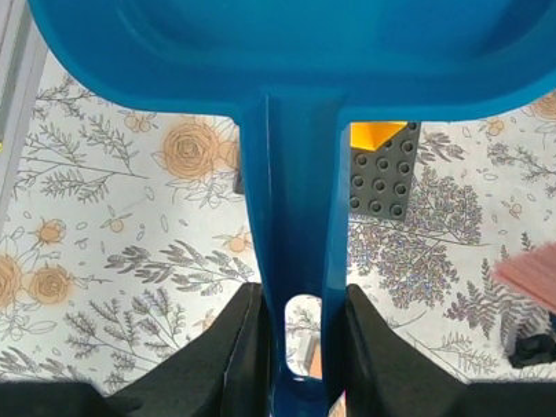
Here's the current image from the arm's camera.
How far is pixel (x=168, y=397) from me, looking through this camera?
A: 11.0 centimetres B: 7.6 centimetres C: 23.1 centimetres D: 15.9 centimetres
B
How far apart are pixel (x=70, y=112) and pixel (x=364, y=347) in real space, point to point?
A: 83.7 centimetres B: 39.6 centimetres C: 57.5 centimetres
B
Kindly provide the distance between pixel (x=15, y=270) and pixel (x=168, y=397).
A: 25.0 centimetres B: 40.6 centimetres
B
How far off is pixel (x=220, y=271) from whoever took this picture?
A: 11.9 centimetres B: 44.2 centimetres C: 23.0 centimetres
B
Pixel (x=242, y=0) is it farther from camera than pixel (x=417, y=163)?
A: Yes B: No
B
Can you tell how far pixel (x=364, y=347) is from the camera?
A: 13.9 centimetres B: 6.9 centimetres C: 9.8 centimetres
C
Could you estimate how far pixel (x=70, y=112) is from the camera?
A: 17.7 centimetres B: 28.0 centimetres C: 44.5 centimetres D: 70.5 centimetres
C
